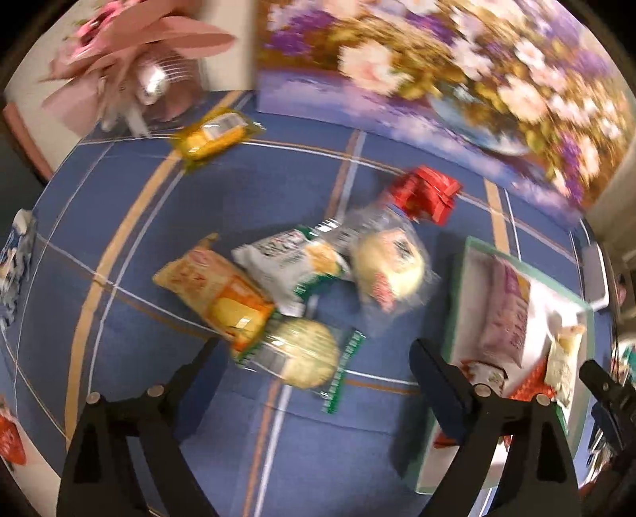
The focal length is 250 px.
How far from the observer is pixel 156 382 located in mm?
159

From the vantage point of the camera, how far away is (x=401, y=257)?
165 mm

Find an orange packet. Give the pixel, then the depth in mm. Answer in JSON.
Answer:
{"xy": [215, 290], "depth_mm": 160}

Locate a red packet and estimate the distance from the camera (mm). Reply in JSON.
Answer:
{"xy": [427, 195], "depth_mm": 193}

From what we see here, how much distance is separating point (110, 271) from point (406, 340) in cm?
30.2

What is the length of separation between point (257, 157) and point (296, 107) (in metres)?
0.10

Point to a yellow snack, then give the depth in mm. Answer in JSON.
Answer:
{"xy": [211, 135], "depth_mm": 226}

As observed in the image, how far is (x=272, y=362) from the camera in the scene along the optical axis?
155 mm

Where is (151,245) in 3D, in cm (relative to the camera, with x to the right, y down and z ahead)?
(-16.9, -2.8, 20.7)

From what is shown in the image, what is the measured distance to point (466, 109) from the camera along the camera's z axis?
213 mm

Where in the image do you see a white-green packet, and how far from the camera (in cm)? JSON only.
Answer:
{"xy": [290, 263], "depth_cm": 16.6}

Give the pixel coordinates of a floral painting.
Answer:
(437, 68)

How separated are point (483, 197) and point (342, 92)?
232 mm

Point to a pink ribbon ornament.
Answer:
[131, 56]

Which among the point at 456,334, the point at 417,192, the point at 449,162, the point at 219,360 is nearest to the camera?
the point at 219,360

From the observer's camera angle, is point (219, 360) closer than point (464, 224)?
Yes

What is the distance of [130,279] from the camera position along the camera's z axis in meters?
0.19

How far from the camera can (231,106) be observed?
30.7 centimetres

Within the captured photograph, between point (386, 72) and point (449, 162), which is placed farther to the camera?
point (449, 162)

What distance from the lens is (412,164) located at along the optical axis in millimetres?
271

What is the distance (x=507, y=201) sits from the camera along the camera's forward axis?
0.27m

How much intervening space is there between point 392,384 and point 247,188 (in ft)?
0.76

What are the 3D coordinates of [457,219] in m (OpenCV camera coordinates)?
(0.162, -0.061, 0.242)
